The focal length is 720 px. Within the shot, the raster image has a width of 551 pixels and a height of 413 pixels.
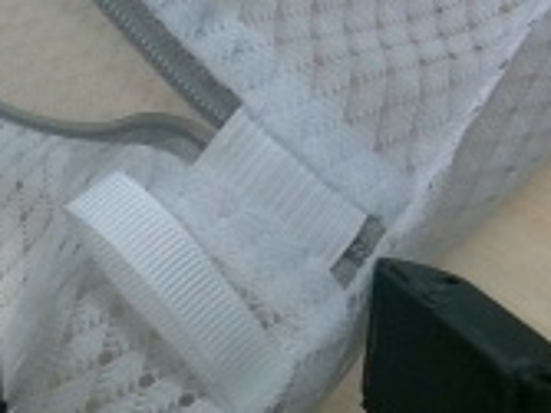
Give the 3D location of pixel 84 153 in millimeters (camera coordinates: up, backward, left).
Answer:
(11, -140, 38)

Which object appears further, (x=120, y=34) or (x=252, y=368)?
(x=120, y=34)

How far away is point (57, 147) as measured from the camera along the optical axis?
0.469 ft

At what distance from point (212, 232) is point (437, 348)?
0.038 m

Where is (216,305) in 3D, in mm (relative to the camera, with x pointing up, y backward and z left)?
(-13, -95, 8)

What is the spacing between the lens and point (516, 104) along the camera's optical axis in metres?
0.142

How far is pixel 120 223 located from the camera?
0.318 ft

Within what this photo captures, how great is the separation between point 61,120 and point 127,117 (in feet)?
0.047

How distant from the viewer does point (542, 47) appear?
14.7 cm

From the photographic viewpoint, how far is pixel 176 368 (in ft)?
0.314

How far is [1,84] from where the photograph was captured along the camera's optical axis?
15.7 cm

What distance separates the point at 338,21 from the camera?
0.517 ft

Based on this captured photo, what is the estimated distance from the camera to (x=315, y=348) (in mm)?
99

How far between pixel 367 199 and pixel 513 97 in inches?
1.51

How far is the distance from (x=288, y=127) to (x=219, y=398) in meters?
0.053

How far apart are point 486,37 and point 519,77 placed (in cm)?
1.5

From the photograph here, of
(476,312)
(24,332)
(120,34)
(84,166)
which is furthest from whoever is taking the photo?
(120,34)

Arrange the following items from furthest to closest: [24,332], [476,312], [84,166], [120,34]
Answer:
[120,34]
[84,166]
[24,332]
[476,312]

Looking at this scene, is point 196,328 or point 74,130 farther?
point 74,130

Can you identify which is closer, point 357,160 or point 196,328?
point 196,328

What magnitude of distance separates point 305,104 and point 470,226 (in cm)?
3.8

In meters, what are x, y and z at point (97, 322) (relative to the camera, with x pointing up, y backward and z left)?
(-0.017, -0.103, 0.026)

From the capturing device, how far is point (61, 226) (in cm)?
12.6
